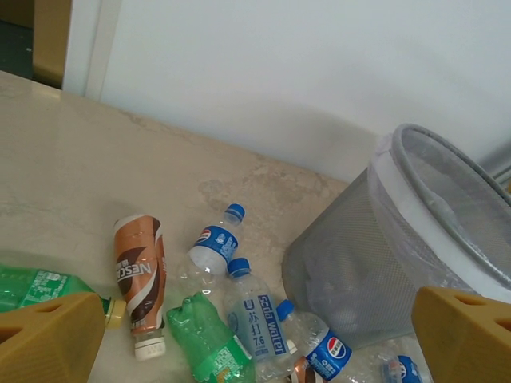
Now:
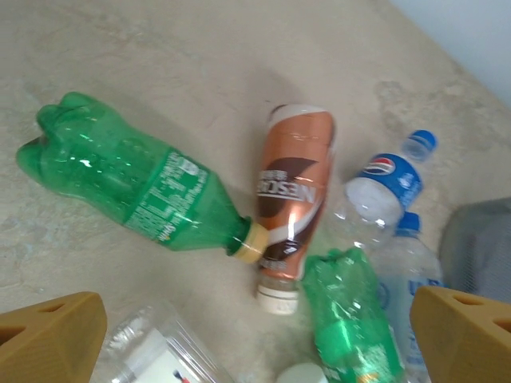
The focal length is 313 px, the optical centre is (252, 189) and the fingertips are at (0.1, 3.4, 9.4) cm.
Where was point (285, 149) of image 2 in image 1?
[125, 246]
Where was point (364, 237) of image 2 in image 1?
[205, 284]
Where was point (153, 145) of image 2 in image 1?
[24, 271]
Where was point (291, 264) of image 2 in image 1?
[150, 318]
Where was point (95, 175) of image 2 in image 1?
out of view
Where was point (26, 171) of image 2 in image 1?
out of view
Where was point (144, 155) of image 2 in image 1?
[18, 279]
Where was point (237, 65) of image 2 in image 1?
[88, 205]
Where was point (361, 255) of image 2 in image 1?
[199, 295]
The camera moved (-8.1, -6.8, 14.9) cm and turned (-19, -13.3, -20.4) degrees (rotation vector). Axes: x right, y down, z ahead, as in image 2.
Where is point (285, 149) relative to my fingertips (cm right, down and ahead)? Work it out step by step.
Match in image 1: (125, 246)
Lens distortion: small
Corrected for the turn = (125, 246) rotated by (19, 13.3, 20.4) degrees = (208, 109)
Disparity in x = 208 − 285 = -77 px
Pixels from centre = 208 − 252 = -44 px
Depth = (focal length × move right − pixels from centre × move ahead) / disparity = (313 × (-8.1) − (-44) × 14.9) / (-77) = (-2535.3 − (-655.6)) / (-77) = -1879.7 / (-77) = 24.4 cm
Right of the camera = (x − centre x) × depth / focal length = (285 − 252) × 24.4 / 313 = 2.6 cm
Down from the camera = (y − centre y) × depth / focal length = (149 − 189) × 24.4 / 313 = -3.1 cm
From the fingertips = (right, down, depth) − fingertips = (2.6, -3.1, 24.4) − (0.1, 3.4, 9.4) = (2.5, -6.5, 15.0) cm
Would closing now pinch that exact spot? no
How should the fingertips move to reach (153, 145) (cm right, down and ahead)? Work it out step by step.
Match in image 1: (24, 271)
Lens distortion: small
Corrected for the turn = (24, 271) rotated by (19, 13.3, 20.4) degrees = (124, 101)
Disparity in y = 101 − 145 = -44 px
Pixels from centre = 101 − 189 = -88 px
Depth = (focal length × move down − pixels from centre × move ahead) / disparity = (313 × (-6.8) − (-88) × 14.9) / (-44) = (-2128.4 − (-1311.2)) / (-44) = -817.2 / (-44) = 18.6 cm
Right of the camera = (x − centre x) × depth / focal length = (153 − 252) × 18.6 / 313 = -5.9 cm
Down from the camera = (y − centre y) × depth / focal length = (145 − 189) × 18.6 / 313 = -2.6 cm
From the fingertips = (right, down, depth) − fingertips = (-5.9, -2.6, 18.6) − (0.1, 3.4, 9.4) = (-6.0, -6.0, 9.2) cm
Would closing now pinch that exact spot? no
